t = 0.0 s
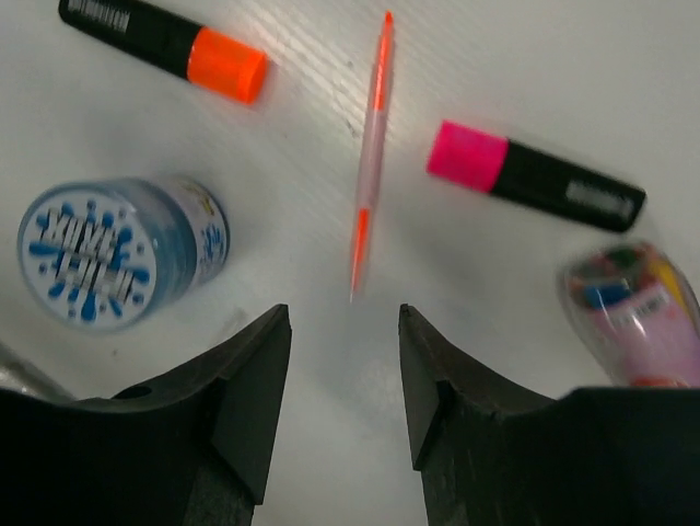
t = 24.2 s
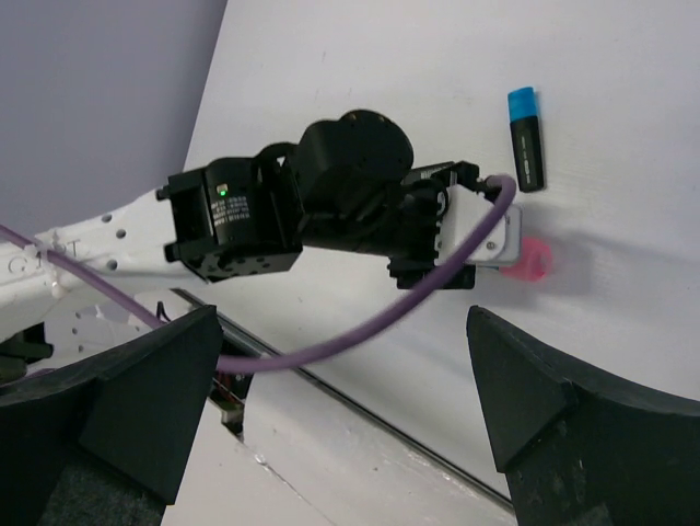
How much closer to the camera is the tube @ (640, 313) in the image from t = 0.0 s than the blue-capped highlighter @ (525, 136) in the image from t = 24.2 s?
24.8 cm
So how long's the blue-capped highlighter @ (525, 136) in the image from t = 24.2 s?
10.7 cm
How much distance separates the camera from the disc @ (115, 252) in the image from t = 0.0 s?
17.1 cm
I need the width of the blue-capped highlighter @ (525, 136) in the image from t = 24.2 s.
2.8 cm
